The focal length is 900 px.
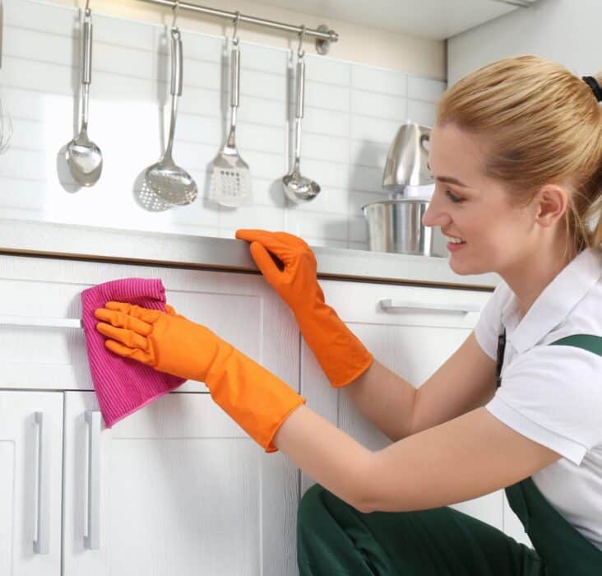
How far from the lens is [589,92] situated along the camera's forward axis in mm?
1273

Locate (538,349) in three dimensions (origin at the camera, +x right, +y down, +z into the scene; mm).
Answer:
(312, 81, 1181)

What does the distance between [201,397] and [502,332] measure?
1.62 feet

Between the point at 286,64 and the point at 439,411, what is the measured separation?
105 cm

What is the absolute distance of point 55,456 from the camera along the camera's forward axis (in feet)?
4.20

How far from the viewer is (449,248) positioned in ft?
4.33

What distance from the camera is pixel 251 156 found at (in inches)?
84.3

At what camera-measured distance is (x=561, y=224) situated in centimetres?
127

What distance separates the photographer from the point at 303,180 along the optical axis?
2146mm

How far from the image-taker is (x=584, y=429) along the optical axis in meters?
1.12

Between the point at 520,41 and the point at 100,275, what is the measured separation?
1.36 m

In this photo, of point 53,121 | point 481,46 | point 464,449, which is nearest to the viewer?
point 464,449

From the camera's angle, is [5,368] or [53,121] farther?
[53,121]

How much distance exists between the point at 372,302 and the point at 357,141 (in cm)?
82

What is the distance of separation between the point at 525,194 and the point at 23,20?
1.22 metres

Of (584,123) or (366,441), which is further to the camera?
(366,441)

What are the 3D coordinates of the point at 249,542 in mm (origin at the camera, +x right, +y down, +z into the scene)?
(-82, 405, 1429)

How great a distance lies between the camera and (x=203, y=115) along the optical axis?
209cm

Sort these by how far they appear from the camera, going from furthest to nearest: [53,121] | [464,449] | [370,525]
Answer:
1. [53,121]
2. [370,525]
3. [464,449]

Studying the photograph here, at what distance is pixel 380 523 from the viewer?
141 cm

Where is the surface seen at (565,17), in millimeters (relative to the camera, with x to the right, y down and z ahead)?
(620, -633, 2104)

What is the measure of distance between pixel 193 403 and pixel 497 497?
25.2 inches

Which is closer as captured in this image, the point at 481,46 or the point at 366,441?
the point at 366,441
